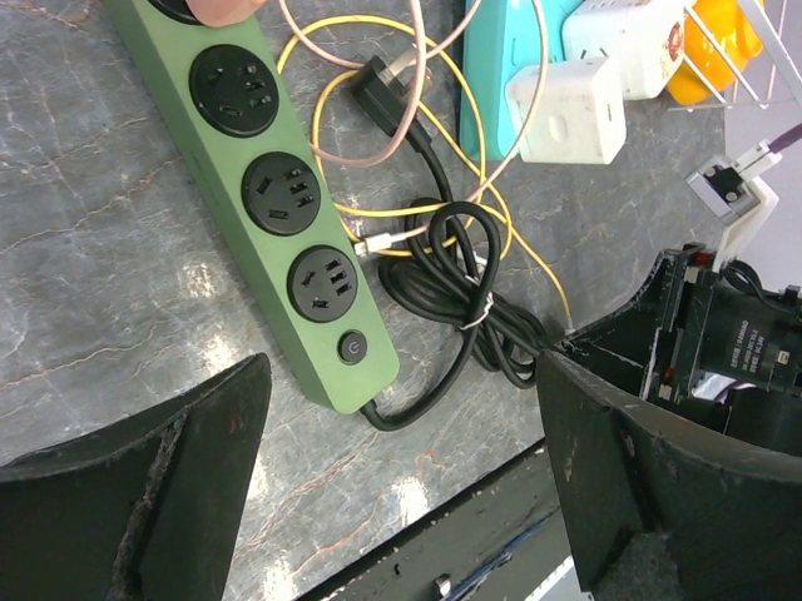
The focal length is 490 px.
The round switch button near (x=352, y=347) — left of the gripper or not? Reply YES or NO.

YES

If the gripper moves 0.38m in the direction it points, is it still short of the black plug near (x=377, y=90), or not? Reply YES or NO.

NO

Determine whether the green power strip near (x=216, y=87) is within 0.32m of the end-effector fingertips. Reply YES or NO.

YES

